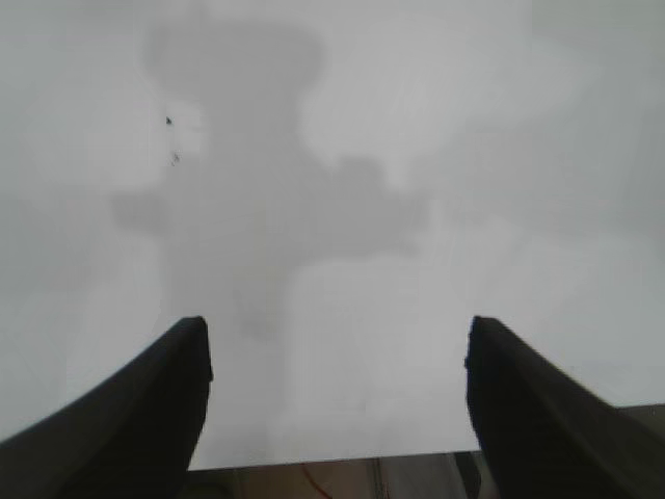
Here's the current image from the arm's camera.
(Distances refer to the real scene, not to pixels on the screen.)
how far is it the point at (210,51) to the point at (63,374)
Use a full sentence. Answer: Between the point at (210,51) and the point at (63,374), the distance is 21 cm.
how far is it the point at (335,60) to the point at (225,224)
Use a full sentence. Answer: Between the point at (335,60) and the point at (225,224), the distance is 11 cm.
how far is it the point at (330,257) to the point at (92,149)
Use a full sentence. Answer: Between the point at (330,257) and the point at (92,149), the distance is 14 cm.
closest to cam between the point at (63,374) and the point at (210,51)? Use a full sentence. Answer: In the depth comparison of the point at (63,374) and the point at (210,51), the closer one is the point at (210,51).
